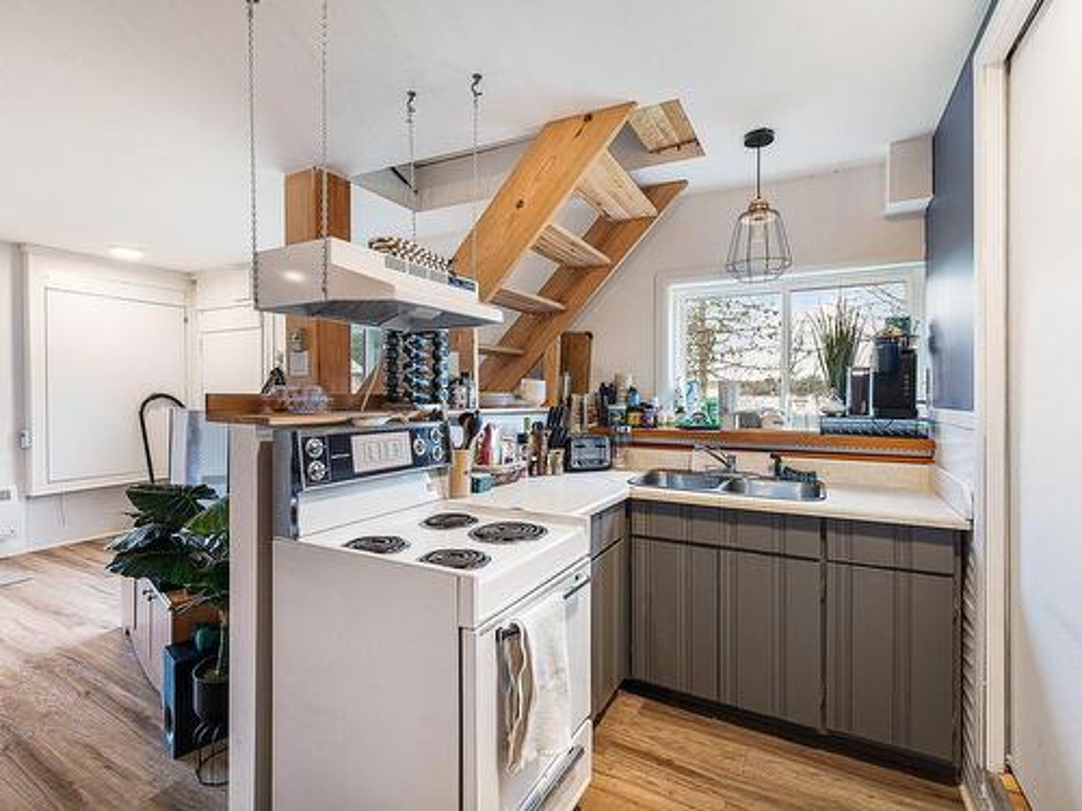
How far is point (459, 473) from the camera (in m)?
2.04
